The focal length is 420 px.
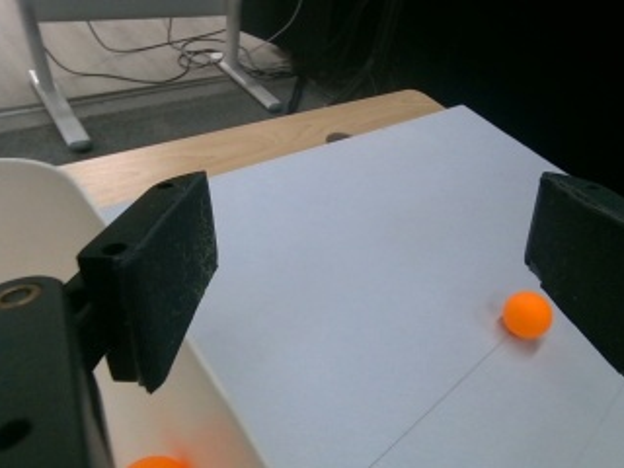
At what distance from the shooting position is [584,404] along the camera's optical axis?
1.061 ft

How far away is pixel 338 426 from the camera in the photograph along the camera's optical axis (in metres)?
0.28

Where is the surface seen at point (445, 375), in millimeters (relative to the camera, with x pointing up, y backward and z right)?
(-110, -321, 104)

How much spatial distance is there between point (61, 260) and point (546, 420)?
1.130ft

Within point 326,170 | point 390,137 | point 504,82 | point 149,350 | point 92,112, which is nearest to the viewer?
point 149,350

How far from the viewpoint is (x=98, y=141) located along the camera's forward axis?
1.56 m

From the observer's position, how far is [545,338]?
1.197ft

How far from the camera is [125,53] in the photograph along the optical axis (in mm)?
2064

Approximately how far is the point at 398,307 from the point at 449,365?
0.06 metres

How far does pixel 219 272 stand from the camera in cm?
35.8

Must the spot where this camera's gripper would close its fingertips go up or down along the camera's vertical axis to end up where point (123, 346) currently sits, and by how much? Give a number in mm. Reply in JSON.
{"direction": "down", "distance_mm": 24}

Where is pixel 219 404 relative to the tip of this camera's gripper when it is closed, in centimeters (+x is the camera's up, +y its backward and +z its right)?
(-6.1, -3.6, -4.4)

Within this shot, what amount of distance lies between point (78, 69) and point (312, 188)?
1.86 meters

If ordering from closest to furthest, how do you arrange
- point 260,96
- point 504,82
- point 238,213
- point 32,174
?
point 32,174 < point 238,213 < point 504,82 < point 260,96

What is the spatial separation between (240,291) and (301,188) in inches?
6.02

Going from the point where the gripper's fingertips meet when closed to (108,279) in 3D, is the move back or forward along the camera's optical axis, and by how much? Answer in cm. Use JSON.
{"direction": "back", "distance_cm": 3.6}

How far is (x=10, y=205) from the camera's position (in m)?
0.21

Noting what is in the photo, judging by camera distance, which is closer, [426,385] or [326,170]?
[426,385]

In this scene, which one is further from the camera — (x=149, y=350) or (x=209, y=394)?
(x=209, y=394)

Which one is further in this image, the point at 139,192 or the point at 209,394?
the point at 139,192

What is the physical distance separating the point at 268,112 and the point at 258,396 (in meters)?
1.77

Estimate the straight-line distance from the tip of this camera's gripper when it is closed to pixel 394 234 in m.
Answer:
0.33

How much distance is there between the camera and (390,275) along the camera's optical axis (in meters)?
0.39

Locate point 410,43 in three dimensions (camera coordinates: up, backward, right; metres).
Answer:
(0.734, -1.603, 0.382)

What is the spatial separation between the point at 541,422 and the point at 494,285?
13.2cm

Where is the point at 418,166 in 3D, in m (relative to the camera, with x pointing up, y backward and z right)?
(0.085, -0.528, 0.136)

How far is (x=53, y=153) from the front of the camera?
58.05 inches
